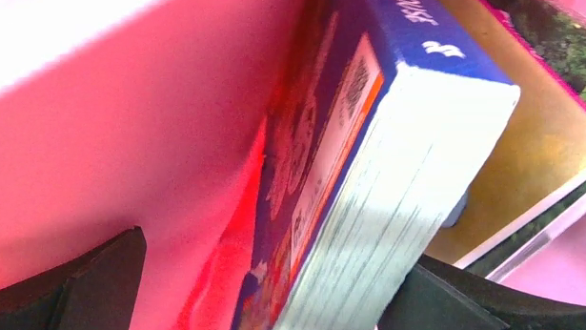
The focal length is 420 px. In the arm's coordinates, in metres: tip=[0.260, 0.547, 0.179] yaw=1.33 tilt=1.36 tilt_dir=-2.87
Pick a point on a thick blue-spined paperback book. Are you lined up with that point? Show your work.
Thick blue-spined paperback book: pixel (392, 109)
Spot straight below the gripper: (251, 237)
Offset right in the picture: about 0.085 m
Offset up in the picture: about 0.019 m
Picture right, in the arm's axes = (cos(yaw), sin(yaw)) = (cos(1.33), sin(1.33)) = (0.238, 0.971)
Picture up, in the arm's axes = (-sin(yaw), cos(yaw)) = (-0.971, 0.238)
Move = offset right * picture right + offset up * picture up = 0.085 * (0.238, 0.971) + 0.019 * (-0.971, 0.238) = (0.002, 0.087) m
Target = tip + move = (0.260, 0.547) + (0.002, 0.087) = (0.262, 0.634) m
Distance to move = sqrt(0.002^2 + 0.087^2) = 0.087 m
Lined up (within 0.02 m)? 0.087 >= 0.02, so no
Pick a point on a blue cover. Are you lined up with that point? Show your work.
Blue cover: pixel (383, 26)
Spot straight below the gripper: (251, 237)
Offset right in the picture: about 0.081 m
Offset up in the picture: about 0.039 m
Picture right, in the arm's axes = (cos(yaw), sin(yaw)) = (cos(1.33), sin(1.33)) = (0.238, 0.971)
Picture up, in the arm's axes = (-sin(yaw), cos(yaw)) = (-0.971, 0.238)
Move = offset right * picture right + offset up * picture up = 0.081 * (0.238, 0.971) + 0.039 * (-0.971, 0.238) = (-0.019, 0.088) m
Target = tip + move = (0.260, 0.547) + (-0.019, 0.088) = (0.241, 0.635) m
Distance to move = sqrt((-0.019)^2 + 0.088^2) = 0.090 m
Lined up (within 0.02 m)? 0.090 >= 0.02, so no
